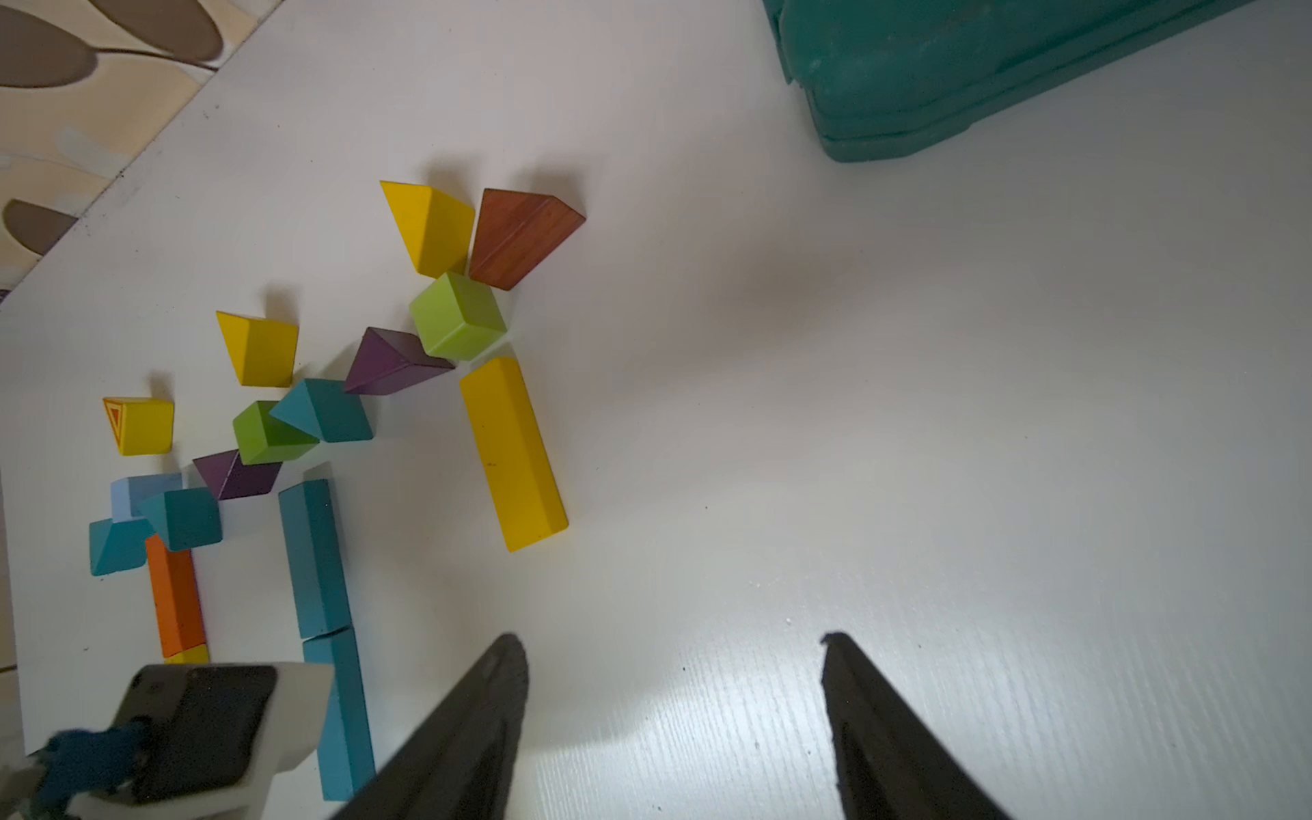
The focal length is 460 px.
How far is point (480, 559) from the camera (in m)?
0.258
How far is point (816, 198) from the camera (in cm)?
19.5
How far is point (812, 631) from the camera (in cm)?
19.4
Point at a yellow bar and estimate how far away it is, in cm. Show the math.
Location: (526, 497)
Endpoints: (484, 365), (539, 539)
Apparent span = sqrt((539 - 484)^2 + (539 - 365)^2) = 182 px
Actual span: about 8.9 cm
Distance from the camera = focal length * actual span / apparent span = 460 * 8.9 / 182 = 22.5 cm
